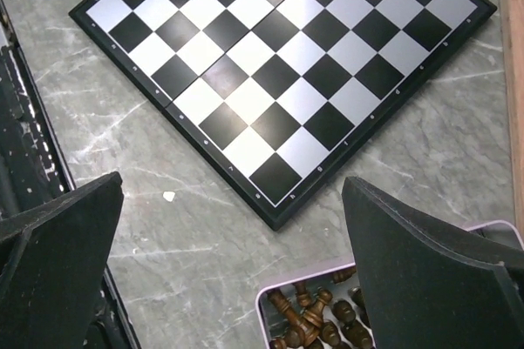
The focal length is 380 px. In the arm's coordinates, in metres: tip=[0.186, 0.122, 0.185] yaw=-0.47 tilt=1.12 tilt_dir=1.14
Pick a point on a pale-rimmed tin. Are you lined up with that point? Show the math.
Pale-rimmed tin: pixel (261, 299)
Going straight down, the gripper lands at: (252, 210)
Error right in the image ≈ 0.006 m
Error up in the image ≈ -0.067 m
Image right, in the arm's axes = (cos(yaw), sin(yaw)) = (cos(-0.47), sin(-0.47)) = (0.892, -0.453)
Image up, in the arm's axes = (-sin(yaw), cos(yaw)) = (0.453, 0.892)
Move = error right · image right + error up · image up = 0.006 · (0.892, -0.453) + (-0.067) · (0.453, 0.892) = (-0.025, -0.062) m
New position = tip + move = (0.186, 0.122) + (-0.025, -0.062) = (0.161, 0.060) m
Length of the move = √((-0.025)² + (-0.062)²) = 0.067 m
Lined up (within 0.02 m)? 0.067 ≥ 0.02, so no
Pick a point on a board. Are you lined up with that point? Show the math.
Board: pixel (278, 44)
Going straight down, the gripper lands at: (252, 210)
Error right in the image ≈ 0.023 m
Error up in the image ≈ 0.145 m
Image right, in the arm's axes = (cos(yaw), sin(yaw)) = (cos(-0.47), sin(-0.47)) = (0.892, -0.453)
Image up, in the arm's axes = (-sin(yaw), cos(yaw)) = (0.453, 0.892)
Move = error right · image right + error up · image up = 0.023 · (0.892, -0.453) + 0.145 · (0.453, 0.892) = (0.086, 0.119) m
New position = tip + move = (0.186, 0.122) + (0.086, 0.119) = (0.272, 0.241) m
Length of the move = √(0.086² + 0.119²) = 0.147 m
Lined up (within 0.02 m)? 0.147 ≥ 0.02, so no
